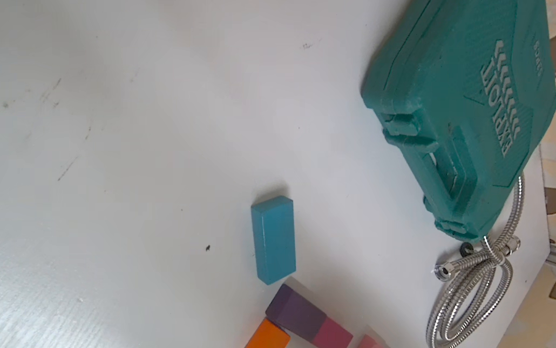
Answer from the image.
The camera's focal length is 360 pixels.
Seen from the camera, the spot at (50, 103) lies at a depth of 0.180 m.
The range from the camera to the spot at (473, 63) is 0.304 m.
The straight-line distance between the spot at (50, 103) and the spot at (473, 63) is 0.297 m.
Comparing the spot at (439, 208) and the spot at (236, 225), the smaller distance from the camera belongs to the spot at (236, 225).
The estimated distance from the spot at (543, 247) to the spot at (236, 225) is 0.760 m.
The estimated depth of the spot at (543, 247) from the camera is 0.738 m.
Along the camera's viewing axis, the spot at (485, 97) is 0.329 m out.
